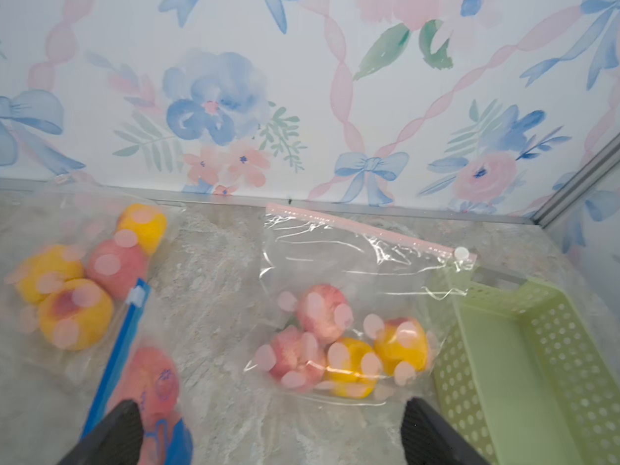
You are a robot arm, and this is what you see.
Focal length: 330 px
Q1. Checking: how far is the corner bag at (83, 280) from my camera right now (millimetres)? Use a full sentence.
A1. The corner bag at (83, 280) is at a depth of 328 mm.

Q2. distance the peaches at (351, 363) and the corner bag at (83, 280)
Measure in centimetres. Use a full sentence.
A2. Measured in 3D, the distance from the peaches at (351, 363) to the corner bag at (83, 280) is 29.3 cm.

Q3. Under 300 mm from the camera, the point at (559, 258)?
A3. No.

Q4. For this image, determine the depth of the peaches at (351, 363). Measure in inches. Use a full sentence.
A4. From the lens, the peaches at (351, 363) is about 14.3 in away.

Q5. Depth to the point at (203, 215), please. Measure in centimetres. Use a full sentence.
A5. The point at (203, 215) lies at roughly 51.0 cm from the camera.

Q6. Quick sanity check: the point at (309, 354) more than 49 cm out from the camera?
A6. No.

